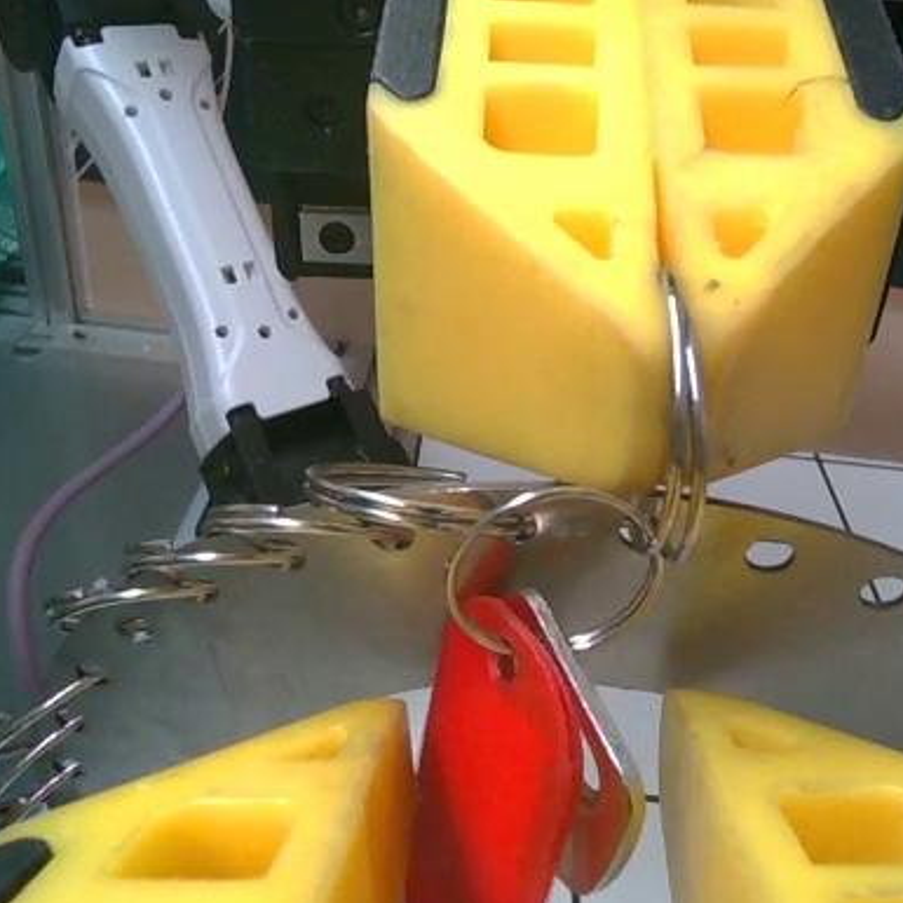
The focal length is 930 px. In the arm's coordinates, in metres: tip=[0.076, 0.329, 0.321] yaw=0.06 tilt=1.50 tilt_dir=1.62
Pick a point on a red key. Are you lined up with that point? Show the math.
Red key: at (498, 779)
Where the gripper would land if lowered vertically: (535, 743)
Gap right in the picture ≈ -0.004 m
Gap up in the picture ≈ -0.008 m
Picture right, in the arm's axes = (cos(yaw), sin(yaw)) = (cos(0.06), sin(0.06)) = (0.998, 0.060)
Picture up, in the arm's axes = (-sin(yaw), cos(yaw)) = (-0.060, 0.998)
Move = gap right × picture right + gap up × picture up = -0.004 × (0.998, 0.060) + (-0.008) × (-0.060, 0.998) = (-0.004, -0.008) m
Target = tip + move = (0.076, 0.329) + (-0.004, -0.008) = (0.072, 0.321) m
Length of the move = √((-0.004)² + (-0.008)²) = 0.009 m
Lined up (within 0.02 m)? 0.009 < 0.02, so yes
